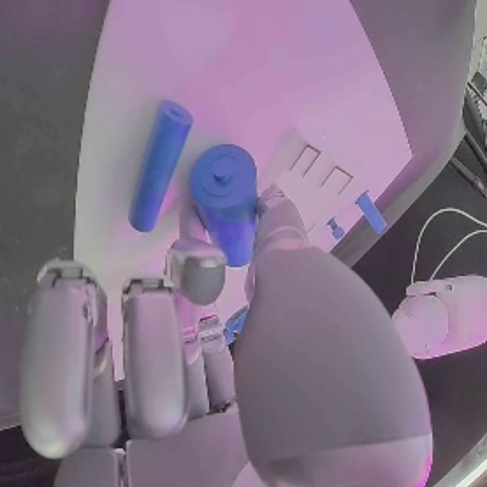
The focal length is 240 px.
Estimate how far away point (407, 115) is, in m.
0.199
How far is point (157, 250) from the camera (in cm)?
14.7
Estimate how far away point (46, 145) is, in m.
0.068
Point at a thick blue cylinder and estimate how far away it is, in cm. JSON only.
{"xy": [169, 130], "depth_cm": 7.8}
